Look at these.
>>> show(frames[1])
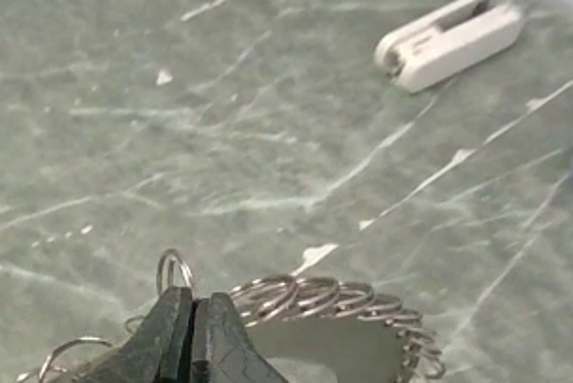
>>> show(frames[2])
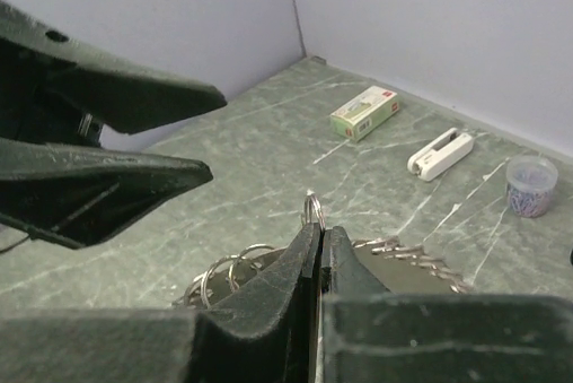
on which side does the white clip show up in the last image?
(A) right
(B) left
A
